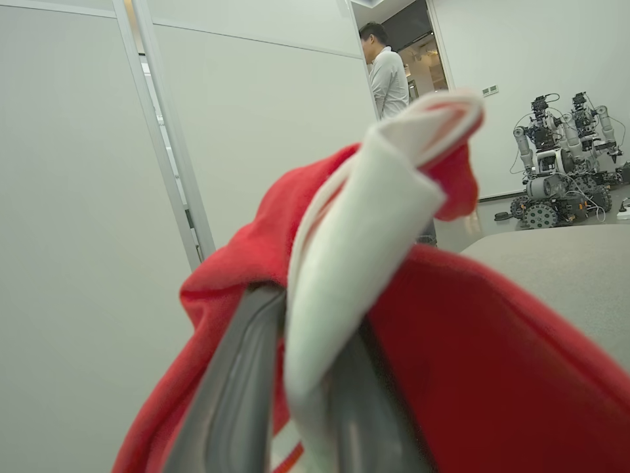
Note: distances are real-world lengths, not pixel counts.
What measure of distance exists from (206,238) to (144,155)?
26.2 centimetres

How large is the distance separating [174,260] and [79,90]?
1.468ft

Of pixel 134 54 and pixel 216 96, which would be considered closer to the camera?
pixel 134 54

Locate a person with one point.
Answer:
(388, 79)

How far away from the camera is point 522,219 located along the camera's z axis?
8.824 feet

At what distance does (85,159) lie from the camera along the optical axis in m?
0.66

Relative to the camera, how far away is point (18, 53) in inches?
22.93

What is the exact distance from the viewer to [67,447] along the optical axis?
590 millimetres

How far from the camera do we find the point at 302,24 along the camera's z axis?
4.042 feet

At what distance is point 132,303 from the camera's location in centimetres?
70.6

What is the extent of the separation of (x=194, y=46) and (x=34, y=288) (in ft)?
2.47

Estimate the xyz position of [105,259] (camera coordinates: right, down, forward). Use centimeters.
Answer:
(-46.3, 5.2, 67.4)

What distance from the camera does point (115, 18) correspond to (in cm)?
73.0

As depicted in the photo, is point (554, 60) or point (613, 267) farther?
point (554, 60)

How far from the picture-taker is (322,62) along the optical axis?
129.2cm

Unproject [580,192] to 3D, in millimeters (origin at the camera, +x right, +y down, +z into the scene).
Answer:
(1968, -324, 2450)

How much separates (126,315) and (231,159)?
1.676 feet

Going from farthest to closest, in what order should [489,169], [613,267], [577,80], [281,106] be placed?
[489,169]
[577,80]
[281,106]
[613,267]
